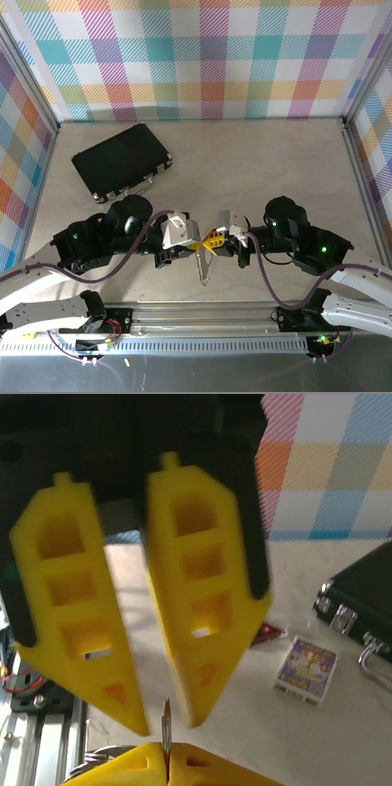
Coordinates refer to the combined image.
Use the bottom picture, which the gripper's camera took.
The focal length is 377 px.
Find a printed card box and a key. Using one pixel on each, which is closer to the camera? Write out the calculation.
Printed card box: pixel (307, 667), depth ≈ 46.6 cm
Key: pixel (269, 633), depth ≈ 52.5 cm
Compare the depths: 46.6 < 52.5
Closer: printed card box
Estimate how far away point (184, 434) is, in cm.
9.0
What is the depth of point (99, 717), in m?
0.426
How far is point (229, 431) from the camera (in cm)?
11.8
